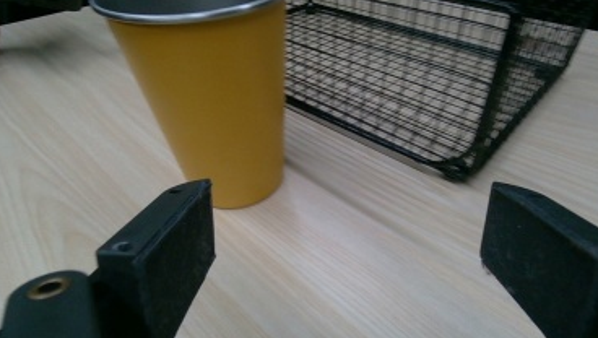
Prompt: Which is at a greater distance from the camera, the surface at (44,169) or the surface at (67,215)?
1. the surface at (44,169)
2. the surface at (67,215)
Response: 1

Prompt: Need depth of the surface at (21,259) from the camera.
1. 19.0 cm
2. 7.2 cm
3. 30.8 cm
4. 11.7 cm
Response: 1

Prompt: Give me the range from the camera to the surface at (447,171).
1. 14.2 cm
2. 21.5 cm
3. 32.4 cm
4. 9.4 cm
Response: 2

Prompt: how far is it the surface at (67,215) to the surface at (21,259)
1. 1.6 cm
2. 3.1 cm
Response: 2

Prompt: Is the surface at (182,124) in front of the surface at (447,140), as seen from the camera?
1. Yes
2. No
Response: 1

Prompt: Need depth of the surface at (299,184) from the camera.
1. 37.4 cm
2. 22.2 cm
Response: 2

